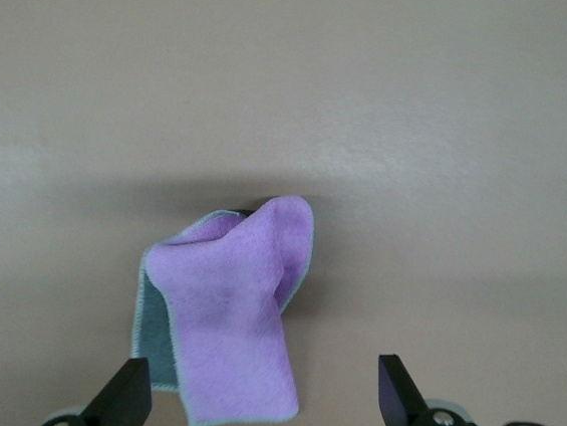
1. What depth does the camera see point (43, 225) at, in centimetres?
Approx. 31.3cm.
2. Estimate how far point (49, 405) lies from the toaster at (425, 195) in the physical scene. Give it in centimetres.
This image doesn't seem to have a toaster in it.
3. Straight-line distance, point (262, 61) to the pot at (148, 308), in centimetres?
I'd need a view that shows the pot, and this one doesn't.
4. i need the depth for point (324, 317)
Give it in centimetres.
Approx. 30.8cm.
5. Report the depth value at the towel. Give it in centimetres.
Approx. 29.2cm.
